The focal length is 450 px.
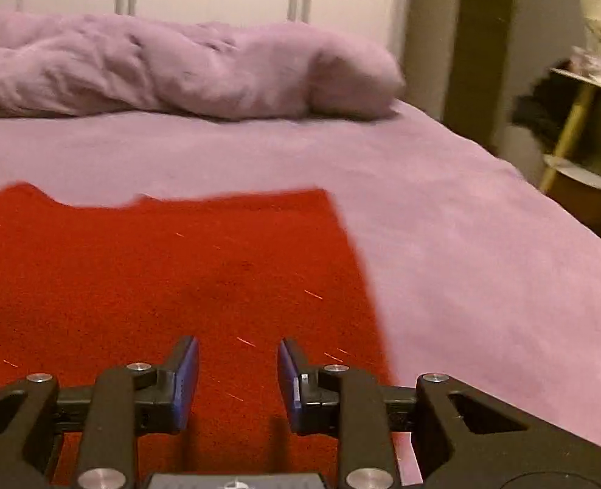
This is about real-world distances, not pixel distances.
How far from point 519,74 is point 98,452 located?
3185 millimetres

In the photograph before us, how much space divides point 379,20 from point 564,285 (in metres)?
1.90

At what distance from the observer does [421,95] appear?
12.287 ft

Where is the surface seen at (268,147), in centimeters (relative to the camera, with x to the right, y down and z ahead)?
(-4.3, -13.6, 62.8)

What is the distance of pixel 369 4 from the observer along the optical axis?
187.4 cm

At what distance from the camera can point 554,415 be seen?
22.1 cm

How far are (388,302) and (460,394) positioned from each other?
0.746 feet

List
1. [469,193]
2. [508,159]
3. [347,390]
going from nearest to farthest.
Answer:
[347,390] < [469,193] < [508,159]

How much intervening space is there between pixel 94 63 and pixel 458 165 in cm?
65.7

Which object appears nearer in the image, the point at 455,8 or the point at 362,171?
the point at 362,171

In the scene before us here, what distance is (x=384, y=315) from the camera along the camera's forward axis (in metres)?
0.30

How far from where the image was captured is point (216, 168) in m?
0.53

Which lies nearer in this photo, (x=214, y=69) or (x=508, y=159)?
(x=214, y=69)

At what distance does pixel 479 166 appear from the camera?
0.66 metres

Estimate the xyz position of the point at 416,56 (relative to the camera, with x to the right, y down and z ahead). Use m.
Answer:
(1.043, -1.607, 3.606)

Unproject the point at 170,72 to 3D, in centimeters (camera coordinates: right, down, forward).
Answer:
(-22.7, -30.9, 74.7)

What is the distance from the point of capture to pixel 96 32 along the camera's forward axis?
74.5 cm

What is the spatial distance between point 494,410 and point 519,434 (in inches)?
0.50

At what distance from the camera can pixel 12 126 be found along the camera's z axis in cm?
66.0

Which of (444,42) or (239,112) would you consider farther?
(444,42)

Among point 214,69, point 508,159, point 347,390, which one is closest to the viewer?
point 347,390

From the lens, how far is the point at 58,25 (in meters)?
0.88

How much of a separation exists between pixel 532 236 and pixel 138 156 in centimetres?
48.2
